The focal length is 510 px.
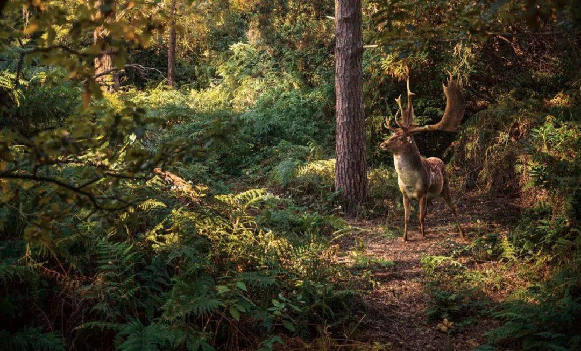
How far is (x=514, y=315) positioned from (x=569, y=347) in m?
0.55

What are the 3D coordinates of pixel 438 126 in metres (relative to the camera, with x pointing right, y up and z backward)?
(2.33, 0.77, -8.03)

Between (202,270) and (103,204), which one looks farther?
(202,270)

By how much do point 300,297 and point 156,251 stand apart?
148 centimetres

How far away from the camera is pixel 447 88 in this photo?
8133 mm

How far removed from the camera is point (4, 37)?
2719 mm

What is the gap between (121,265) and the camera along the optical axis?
4.77 meters

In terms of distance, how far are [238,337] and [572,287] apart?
3.36 metres

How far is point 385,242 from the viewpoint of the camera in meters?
7.56

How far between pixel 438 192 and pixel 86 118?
19.4ft

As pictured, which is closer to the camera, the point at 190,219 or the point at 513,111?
the point at 190,219

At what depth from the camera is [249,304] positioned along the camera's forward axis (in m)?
4.81

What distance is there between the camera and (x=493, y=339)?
4.71 meters

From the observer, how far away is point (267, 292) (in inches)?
200

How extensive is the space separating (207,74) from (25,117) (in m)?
13.7

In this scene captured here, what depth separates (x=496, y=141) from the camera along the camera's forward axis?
366 inches

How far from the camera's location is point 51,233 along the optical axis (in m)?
4.66

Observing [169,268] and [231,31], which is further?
[231,31]

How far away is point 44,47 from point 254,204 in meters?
5.39

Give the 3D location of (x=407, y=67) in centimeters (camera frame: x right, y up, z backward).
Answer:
(213, 196, -927)

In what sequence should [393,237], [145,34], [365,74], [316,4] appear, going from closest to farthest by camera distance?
[145,34] → [393,237] → [365,74] → [316,4]

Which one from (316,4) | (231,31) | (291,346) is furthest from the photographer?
(231,31)

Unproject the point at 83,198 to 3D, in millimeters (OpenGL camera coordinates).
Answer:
(-1000, -113, -2467)
